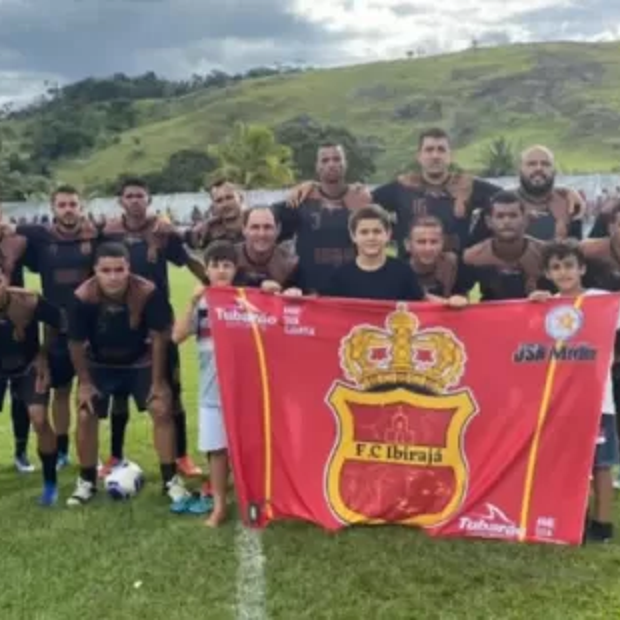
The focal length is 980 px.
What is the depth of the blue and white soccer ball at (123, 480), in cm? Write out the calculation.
Edge pixels: (125, 460), (125, 499)
Real span ≈ 27.8 cm
Apparent span = 499 - 460 = 39 px
Depth = focal length * real span / apparent span = 980 * 27.8 / 39 = 698.6 cm
